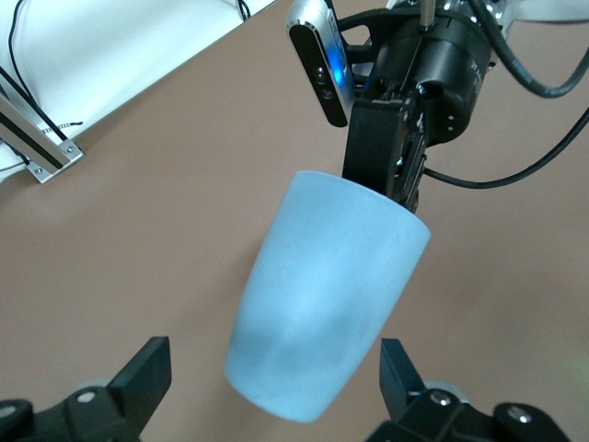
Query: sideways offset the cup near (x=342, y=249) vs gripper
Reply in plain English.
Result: Probably 3.3 cm to the right.
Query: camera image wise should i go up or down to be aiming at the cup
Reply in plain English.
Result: Up, toward the cup.
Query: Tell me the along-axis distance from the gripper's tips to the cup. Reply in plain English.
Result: 2.1 cm in the pointing direction.
